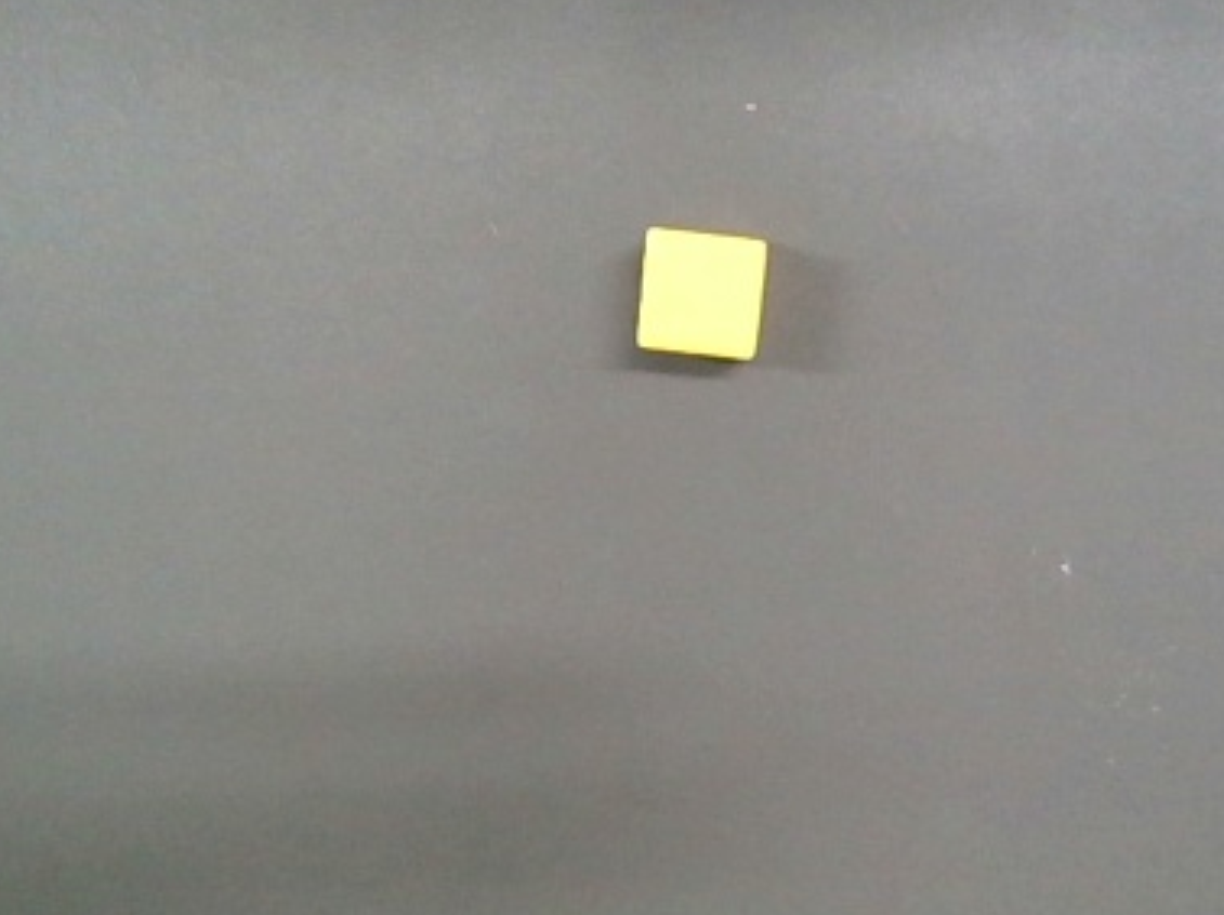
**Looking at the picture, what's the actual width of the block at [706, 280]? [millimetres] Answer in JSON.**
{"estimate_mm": 49}

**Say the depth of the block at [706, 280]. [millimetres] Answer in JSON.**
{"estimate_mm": 531}

